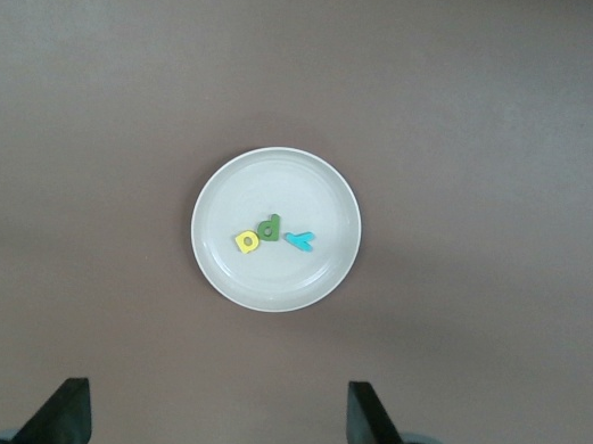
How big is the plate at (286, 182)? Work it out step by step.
Actual span ≈ 19.7 cm
Edges: (191, 229), (360, 229)
Span in the image = 360 − 191 = 169 px
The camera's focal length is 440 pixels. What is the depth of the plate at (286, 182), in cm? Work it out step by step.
Distance = focal length × actual span ÷ span in the image = 440 × 19.7 ÷ 169 = 51.3 cm
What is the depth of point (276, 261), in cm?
54.5
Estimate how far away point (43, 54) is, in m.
0.490
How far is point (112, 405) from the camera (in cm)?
59.5
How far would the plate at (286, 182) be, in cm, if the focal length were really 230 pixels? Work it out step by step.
Distance = focal length × actual span ÷ span in the image = 230 × 19.7 ÷ 169 = 26.8 cm
